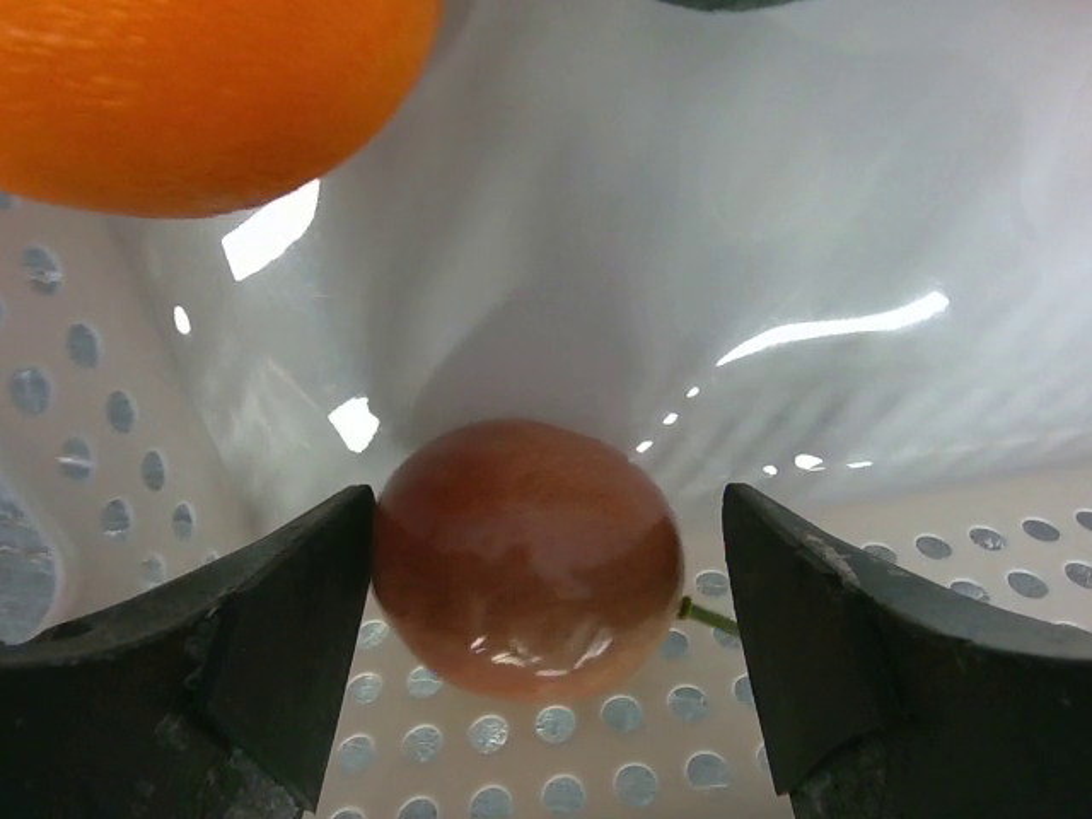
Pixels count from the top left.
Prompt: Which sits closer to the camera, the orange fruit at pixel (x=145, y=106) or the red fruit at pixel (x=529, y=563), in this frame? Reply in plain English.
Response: The closer one is the orange fruit.

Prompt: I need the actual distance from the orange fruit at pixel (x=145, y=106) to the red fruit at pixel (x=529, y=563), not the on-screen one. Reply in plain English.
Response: About 3in, straight-line.

